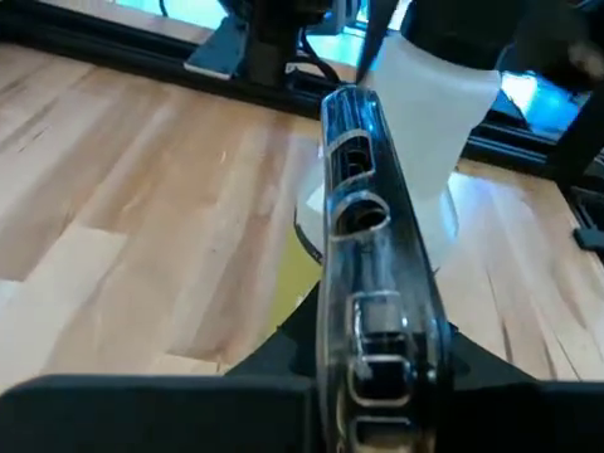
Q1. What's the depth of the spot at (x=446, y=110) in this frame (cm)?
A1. 15.8

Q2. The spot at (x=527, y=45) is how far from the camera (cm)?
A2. 19.3

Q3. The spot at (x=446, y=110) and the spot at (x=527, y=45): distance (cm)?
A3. 7.7

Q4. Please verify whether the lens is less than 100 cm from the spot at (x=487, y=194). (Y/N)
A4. Y.

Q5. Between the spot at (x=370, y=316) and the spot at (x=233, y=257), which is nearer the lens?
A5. spot at (x=370, y=316)

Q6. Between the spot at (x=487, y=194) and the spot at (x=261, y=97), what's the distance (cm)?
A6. 26.4

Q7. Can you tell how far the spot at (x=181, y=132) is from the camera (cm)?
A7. 38.8

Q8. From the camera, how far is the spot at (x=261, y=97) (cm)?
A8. 44.8

